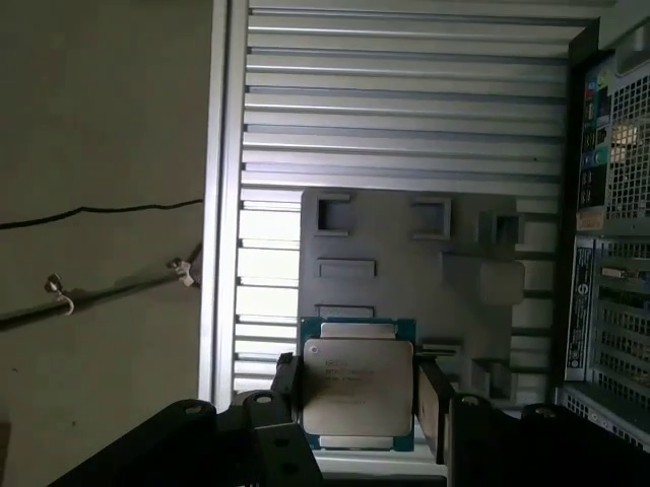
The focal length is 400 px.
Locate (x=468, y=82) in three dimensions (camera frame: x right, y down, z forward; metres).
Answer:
(0.145, -0.169, 0.407)

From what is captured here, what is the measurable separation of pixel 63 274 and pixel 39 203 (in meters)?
0.235

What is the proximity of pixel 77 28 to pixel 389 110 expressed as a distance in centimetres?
130.4

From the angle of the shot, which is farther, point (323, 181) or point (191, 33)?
point (191, 33)

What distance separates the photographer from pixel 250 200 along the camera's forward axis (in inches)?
16.40

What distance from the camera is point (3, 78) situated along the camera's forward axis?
1245 millimetres

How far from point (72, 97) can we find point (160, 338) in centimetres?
80.3

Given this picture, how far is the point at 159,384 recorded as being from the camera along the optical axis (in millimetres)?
1267

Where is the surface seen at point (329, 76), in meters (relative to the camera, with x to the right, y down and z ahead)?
(0.004, -0.176, 0.410)

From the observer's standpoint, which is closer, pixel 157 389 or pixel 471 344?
pixel 471 344

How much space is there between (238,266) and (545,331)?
0.325 meters

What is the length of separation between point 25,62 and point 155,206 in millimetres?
612

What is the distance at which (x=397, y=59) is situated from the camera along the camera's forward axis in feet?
1.338

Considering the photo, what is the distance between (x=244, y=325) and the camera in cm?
41.9

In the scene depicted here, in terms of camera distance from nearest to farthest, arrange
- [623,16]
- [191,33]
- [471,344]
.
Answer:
[623,16], [471,344], [191,33]

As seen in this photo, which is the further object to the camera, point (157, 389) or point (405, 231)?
point (157, 389)

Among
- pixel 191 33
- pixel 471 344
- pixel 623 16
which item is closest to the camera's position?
pixel 623 16

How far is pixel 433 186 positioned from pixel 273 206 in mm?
165

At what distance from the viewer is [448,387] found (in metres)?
0.131

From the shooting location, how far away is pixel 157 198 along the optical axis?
4.072 ft

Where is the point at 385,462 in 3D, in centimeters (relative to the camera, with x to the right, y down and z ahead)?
(6.3, 22.6, 42.1)

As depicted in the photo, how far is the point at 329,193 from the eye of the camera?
0.371 meters

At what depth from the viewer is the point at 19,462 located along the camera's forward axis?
129.6 cm
